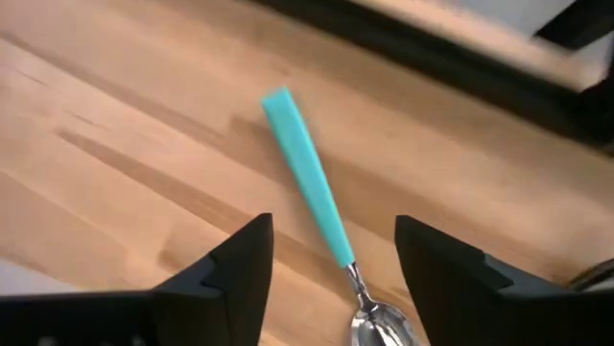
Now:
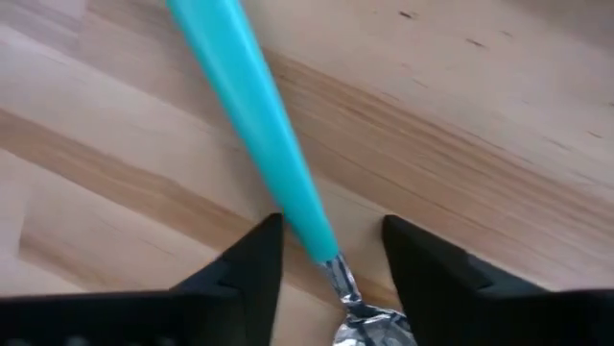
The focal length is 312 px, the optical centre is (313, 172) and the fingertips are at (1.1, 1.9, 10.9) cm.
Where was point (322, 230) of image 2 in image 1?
[344, 243]
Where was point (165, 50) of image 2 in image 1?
[267, 151]
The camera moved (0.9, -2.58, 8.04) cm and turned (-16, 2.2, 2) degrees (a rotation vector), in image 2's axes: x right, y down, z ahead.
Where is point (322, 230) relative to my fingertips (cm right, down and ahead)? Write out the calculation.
Same point in image 1: (344, 243)
Lens distortion: small
Without the rotation = (344, 243) rotated by (16, -2.2, -2) degrees = (332, 154)
Parallax in y = 154 - 230 = -76 px
Pixels from centre = 154 - 172 = -18 px
Depth = (focal length · move down - pixels from centre · move ahead) / parallax = (312 · (-2.58) - (-18) · 8.04) / (-76) = (-804.96 - (-144.72)) / (-76) = -660.24 / (-76) = 8.7 cm
Right of the camera = (x - centre x) · depth / focal length = (322 - 313) · 8.7 / 312 = 0.3 cm
Down from the camera = (y - centre y) · depth / focal length = (230 - 172) · 8.7 / 312 = 1.6 cm
Offset = (right, down, depth) - fingertips = (0.3, 1.6, 8.7) - (1.1, 1.9, 10.9) = (-0.8, -0.3, -2.2) cm
Would closing now pinch that exact spot? maybe
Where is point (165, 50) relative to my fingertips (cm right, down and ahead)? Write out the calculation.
Same point in image 1: (267, 151)
Lens distortion: small
Without the rotation = (267, 151) rotated by (16, -2.2, -2) degrees = (249, 61)
Parallax in x = 249 - 165 = 84 px
Pixels from centre = 249 - 313 = -64 px
Depth = (focal length · move right - pixels from centre · move ahead) / parallax = (312 · 0.9 - (-64) · 8.04) / 84 = (280.8 - (-514.56)) / 84 = 795.36 / 84 = 9.5 cm
Right of the camera = (x - centre x) · depth / focal length = (165 - 313) · 9.5 / 312 = -4.5 cm
Down from the camera = (y - centre y) · depth / focal length = (50 - 172) · 9.5 / 312 = -3.7 cm
Offset = (right, down, depth) - fingertips = (-4.5, -3.7, 9.5) - (1.1, 1.9, 10.9) = (-5.6, -5.6, -1.4) cm
Would closing now pinch that exact spot? no
